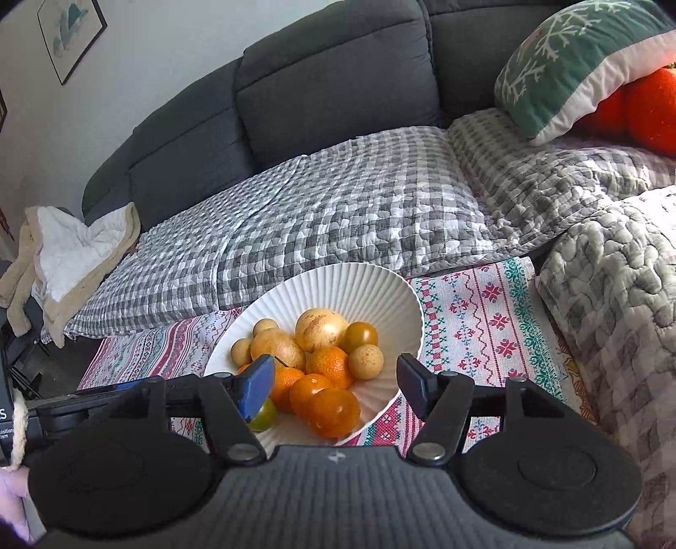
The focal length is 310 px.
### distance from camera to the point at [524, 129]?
289 mm

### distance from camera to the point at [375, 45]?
577 mm

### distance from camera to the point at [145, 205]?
1008 mm

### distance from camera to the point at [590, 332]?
170 mm

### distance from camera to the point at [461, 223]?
296 mm

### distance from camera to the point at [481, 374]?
208 mm

